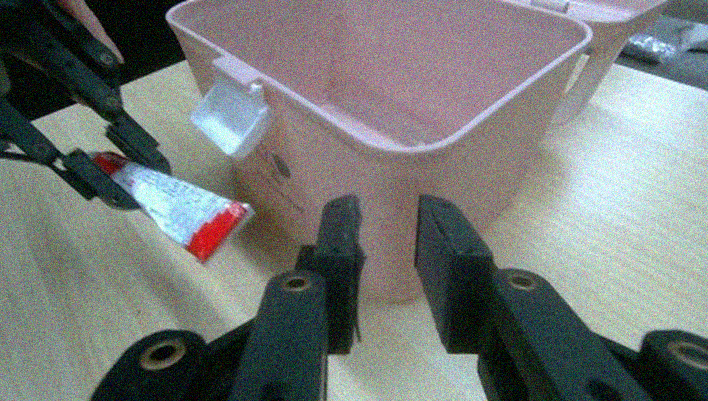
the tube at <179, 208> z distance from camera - 17.8cm
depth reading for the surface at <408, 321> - 22.0cm
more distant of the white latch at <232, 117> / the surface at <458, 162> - The white latch at <232, 117>
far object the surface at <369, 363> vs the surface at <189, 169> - The surface at <189, 169>
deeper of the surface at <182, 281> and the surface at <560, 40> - The surface at <182, 281>
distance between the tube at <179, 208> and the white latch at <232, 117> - 5.2cm
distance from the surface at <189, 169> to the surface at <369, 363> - 22.5cm
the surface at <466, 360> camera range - 20.3cm
